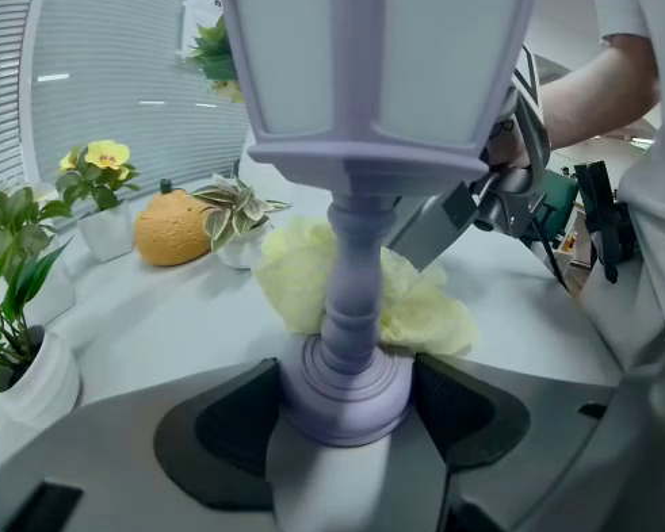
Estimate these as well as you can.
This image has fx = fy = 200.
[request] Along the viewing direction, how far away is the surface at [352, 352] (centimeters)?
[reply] 7 cm.
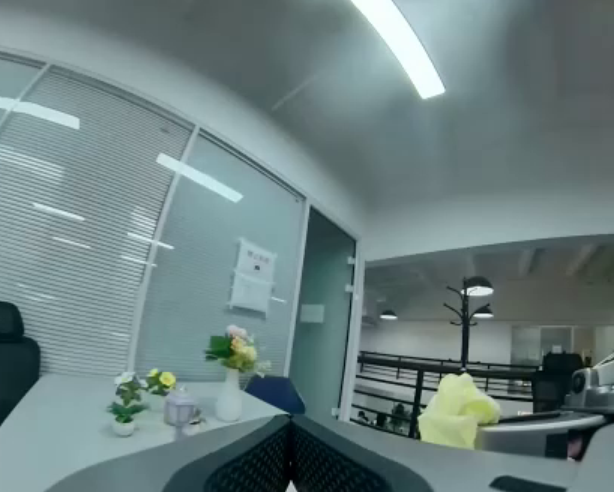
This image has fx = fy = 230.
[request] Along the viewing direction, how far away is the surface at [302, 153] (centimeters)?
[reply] 234 cm.
